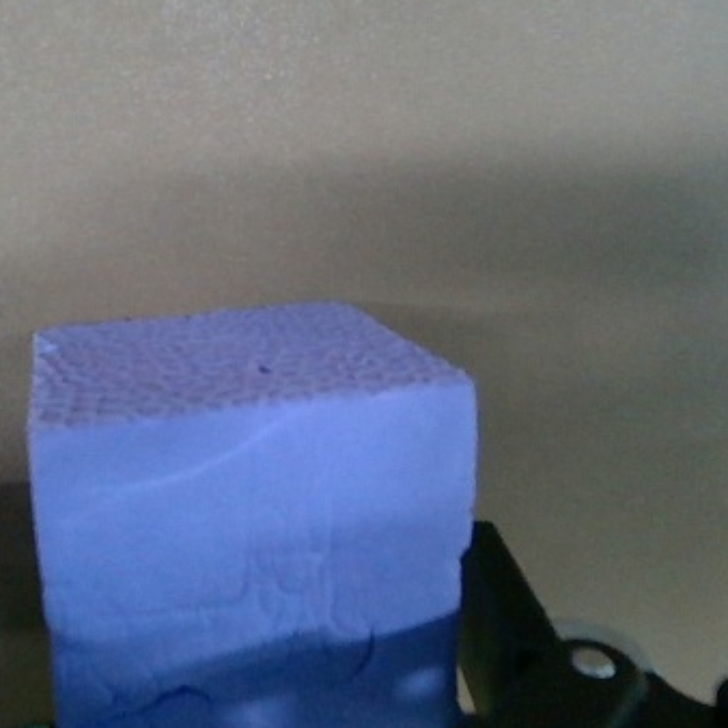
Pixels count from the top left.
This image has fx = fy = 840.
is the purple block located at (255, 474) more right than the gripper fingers yes
